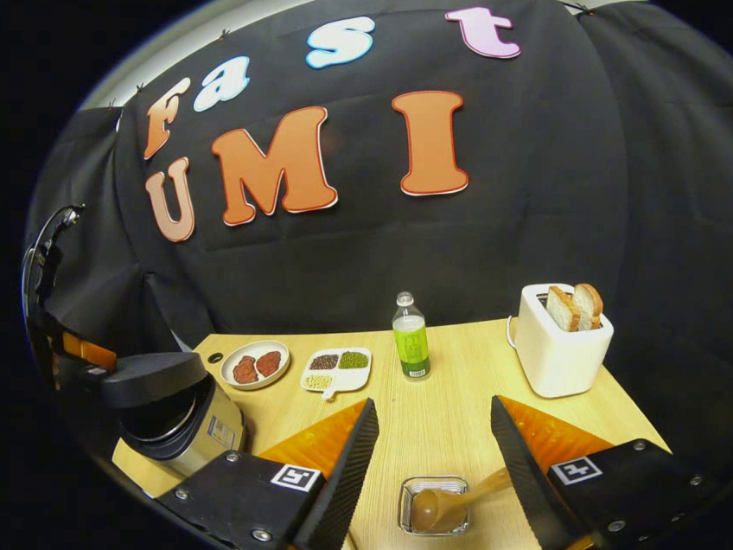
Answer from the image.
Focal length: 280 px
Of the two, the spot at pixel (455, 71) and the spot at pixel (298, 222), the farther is the spot at pixel (298, 222).
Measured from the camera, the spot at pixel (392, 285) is 73.6 centimetres away.
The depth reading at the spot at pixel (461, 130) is 52.9 centimetres.
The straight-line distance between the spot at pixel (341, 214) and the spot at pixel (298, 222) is 12.0 centimetres.
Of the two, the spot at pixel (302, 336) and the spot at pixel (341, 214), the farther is the spot at pixel (302, 336).
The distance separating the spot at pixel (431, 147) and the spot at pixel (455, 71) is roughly 24.6 centimetres.
